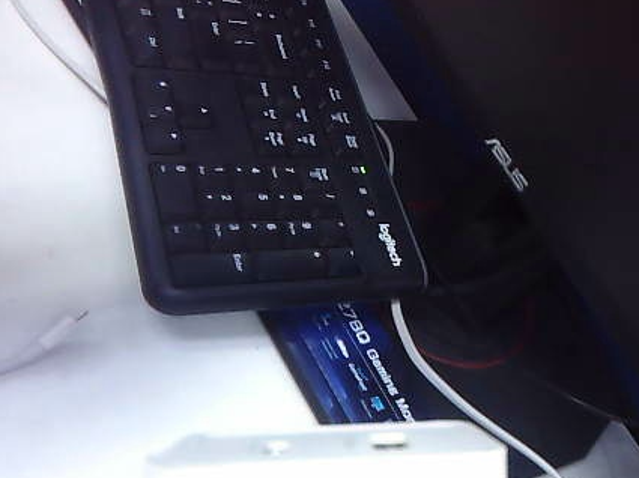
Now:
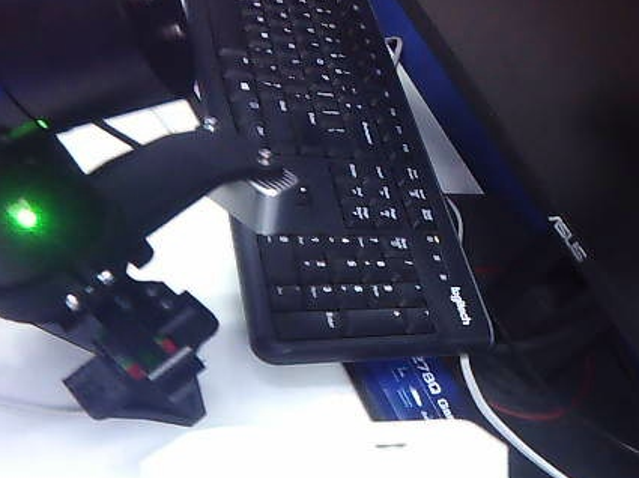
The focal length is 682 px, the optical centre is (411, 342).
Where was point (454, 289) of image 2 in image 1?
[383, 226]
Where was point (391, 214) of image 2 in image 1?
[310, 140]
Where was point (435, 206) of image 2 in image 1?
[360, 132]
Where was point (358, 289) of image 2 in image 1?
[271, 227]
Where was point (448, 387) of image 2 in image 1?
[378, 335]
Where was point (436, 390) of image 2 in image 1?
[365, 339]
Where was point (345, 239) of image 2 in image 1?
[255, 169]
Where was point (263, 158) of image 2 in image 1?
moved
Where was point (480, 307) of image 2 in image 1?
[412, 246]
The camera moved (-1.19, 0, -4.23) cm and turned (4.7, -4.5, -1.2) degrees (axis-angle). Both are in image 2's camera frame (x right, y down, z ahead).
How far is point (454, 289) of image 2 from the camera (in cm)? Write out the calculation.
Match in image 1: (383, 226)
Lens distortion: small
With the camera's turn undone = (383, 226) rotated by (-4.7, 4.5, 1.2) degrees = (438, 283)
Shift in x = 438 - 454 = -16 px
Pixels from centre = 438 - 411 = 27 px
Depth = (focal length * move right - pixels from centre * move ahead) / shift = (682 * (-1.19) - 27 * (-4.23)) / (-16) = (-811.58 - (-114.21)) / (-16) = -697.37 / (-16) = 43.6 cm
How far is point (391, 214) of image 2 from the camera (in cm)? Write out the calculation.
Match in image 1: (310, 140)
Lens distortion: small
With the camera's turn undone = (310, 140) rotated by (-4.7, 4.5, 1.2) degrees = (369, 199)
Shift in x = 369 - 391 = -22 px
Pixels from centre = 369 - 411 = -42 px
Depth = (focal length * move right - pixels from centre * move ahead) / shift = (682 * (-1.19) - (-42) * (-4.23)) / (-22) = (-811.58 - 177.66) / (-22) = -989.24 / (-22) = 45.0 cm
